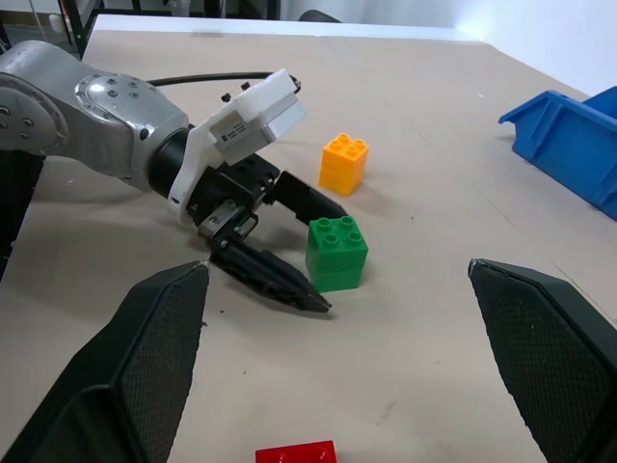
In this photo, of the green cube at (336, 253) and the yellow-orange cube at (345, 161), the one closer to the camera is the green cube.
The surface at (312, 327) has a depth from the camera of 22.3 cm.
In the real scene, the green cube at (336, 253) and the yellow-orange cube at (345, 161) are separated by 11.1 cm, point to point.
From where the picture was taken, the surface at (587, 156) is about 36.3 cm away.
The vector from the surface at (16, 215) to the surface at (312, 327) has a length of 23.5 cm.
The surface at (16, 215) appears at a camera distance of 27.9 cm.
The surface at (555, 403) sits 6.8 cm from the camera.
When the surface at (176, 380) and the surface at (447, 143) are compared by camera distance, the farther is the surface at (447, 143).
